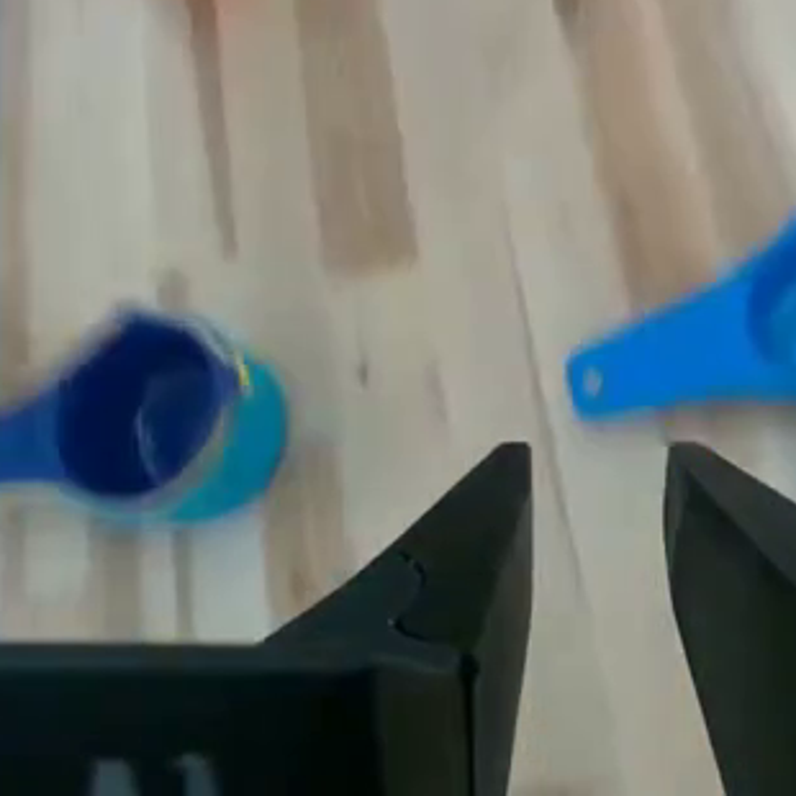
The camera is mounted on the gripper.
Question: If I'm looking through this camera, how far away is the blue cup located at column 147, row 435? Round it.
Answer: About 36 cm

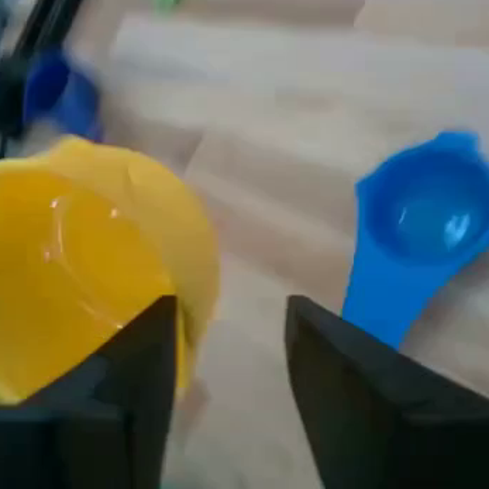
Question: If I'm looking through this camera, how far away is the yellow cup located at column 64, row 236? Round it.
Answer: About 15 cm

